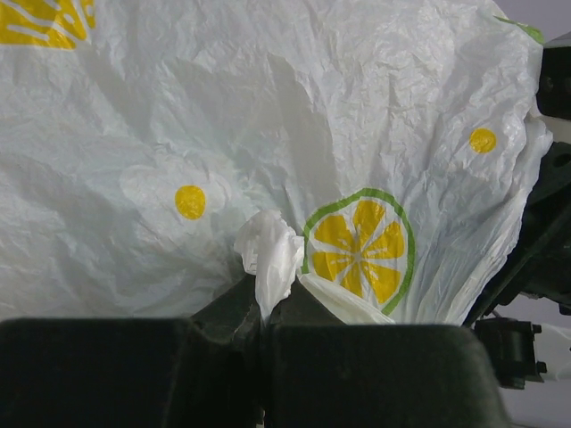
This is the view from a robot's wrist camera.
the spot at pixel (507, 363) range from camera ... 45.5 cm.
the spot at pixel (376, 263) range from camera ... 16.9 cm.
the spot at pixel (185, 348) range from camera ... 3.7 cm.
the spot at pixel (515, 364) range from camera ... 44.9 cm.
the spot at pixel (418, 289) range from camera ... 16.8 cm.
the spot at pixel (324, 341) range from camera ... 3.3 cm.
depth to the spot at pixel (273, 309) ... 8.9 cm.
